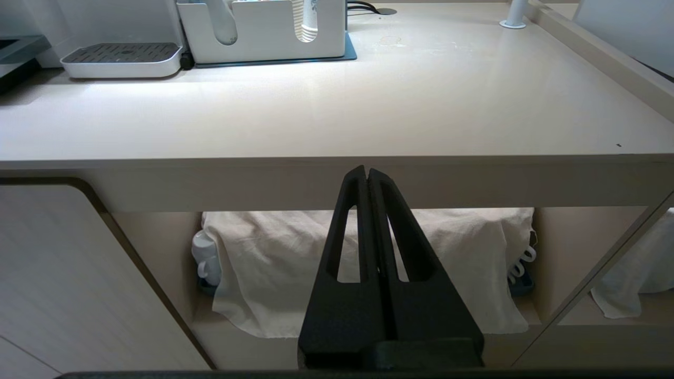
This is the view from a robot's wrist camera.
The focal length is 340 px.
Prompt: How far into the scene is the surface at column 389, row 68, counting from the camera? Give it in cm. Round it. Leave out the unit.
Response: 61

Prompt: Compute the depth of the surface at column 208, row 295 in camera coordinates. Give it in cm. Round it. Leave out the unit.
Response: 81

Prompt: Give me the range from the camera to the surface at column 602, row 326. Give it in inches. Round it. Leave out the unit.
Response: 31

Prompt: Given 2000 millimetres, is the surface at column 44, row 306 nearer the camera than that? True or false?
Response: True.

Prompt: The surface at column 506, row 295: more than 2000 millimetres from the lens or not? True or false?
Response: False.

